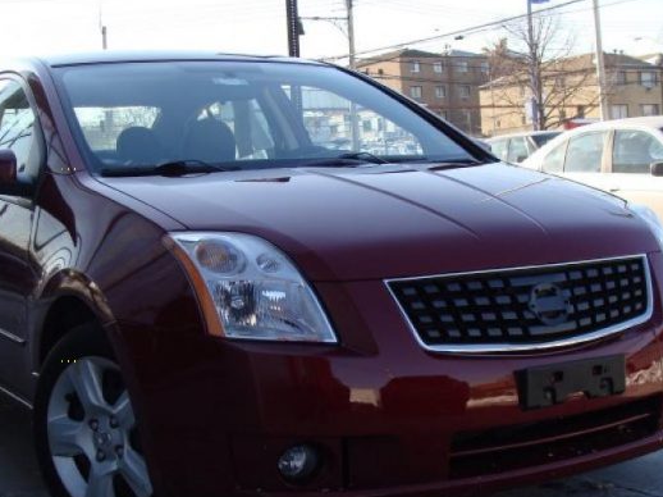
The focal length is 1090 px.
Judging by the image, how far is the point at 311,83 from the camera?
4.78 m

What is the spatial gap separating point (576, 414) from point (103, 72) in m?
2.38

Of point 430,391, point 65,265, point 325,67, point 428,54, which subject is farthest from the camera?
point 428,54

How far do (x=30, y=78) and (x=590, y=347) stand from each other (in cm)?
250

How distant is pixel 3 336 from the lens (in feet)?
13.6

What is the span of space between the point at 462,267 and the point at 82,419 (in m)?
1.37

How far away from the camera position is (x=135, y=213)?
3.30m

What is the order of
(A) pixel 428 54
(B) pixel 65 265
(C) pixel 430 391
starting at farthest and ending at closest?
(A) pixel 428 54 → (B) pixel 65 265 → (C) pixel 430 391

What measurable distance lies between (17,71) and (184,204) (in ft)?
5.44

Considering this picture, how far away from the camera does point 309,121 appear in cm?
455

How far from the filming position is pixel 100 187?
3585 mm

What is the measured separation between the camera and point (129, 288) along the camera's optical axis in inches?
126

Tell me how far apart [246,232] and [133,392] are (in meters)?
0.57

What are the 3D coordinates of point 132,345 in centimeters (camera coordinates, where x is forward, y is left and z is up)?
(315, 58, -28)

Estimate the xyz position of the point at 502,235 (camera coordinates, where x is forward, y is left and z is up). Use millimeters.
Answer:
(3209, -499, 39)

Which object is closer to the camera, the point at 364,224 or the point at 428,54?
the point at 364,224

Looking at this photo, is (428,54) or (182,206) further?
(428,54)

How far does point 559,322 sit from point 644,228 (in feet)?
2.11

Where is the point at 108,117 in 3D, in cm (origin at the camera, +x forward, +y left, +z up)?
(409, 83, 49)

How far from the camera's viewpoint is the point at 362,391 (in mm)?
2871

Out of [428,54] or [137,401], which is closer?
[137,401]

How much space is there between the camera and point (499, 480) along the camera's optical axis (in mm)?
3024

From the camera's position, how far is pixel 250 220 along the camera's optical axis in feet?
10.4
